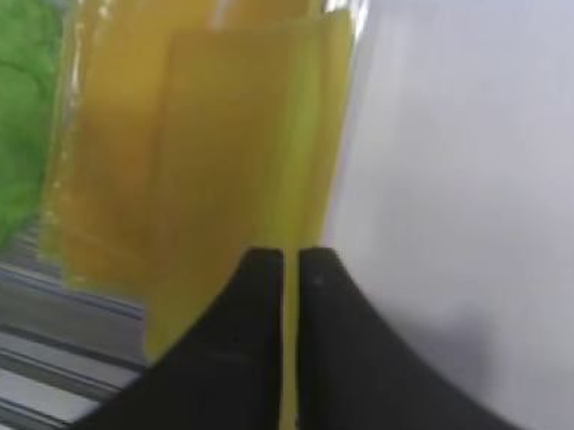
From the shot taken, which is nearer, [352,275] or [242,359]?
[242,359]

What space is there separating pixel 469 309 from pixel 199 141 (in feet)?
0.316

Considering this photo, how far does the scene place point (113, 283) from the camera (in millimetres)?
209

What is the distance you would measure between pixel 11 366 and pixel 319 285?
0.178m

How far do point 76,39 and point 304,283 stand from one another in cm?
13.5

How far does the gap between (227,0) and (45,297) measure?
11.3 centimetres

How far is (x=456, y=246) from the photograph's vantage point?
0.214 m

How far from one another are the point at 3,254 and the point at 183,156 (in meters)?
0.086

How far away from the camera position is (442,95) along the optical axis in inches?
8.26

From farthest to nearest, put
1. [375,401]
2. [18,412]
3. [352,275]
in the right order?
[18,412] → [352,275] → [375,401]

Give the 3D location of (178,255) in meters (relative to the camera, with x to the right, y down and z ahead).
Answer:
(-0.026, 0.010, 0.178)

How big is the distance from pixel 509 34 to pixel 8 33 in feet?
0.486

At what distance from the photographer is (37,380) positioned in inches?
9.81

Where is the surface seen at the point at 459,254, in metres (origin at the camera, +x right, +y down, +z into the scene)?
(0.050, 0.011, 0.214)

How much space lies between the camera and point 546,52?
0.657ft

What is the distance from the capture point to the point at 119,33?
197mm

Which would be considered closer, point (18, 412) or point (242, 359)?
point (242, 359)

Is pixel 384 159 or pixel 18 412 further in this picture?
pixel 18 412

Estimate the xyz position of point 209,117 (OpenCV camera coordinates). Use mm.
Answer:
(-18, -23, 171)

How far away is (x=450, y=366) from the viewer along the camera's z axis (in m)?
0.218

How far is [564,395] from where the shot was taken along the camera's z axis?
0.688 ft

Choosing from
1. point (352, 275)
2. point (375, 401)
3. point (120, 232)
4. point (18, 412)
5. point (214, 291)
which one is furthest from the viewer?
point (18, 412)

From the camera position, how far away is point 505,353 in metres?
0.213
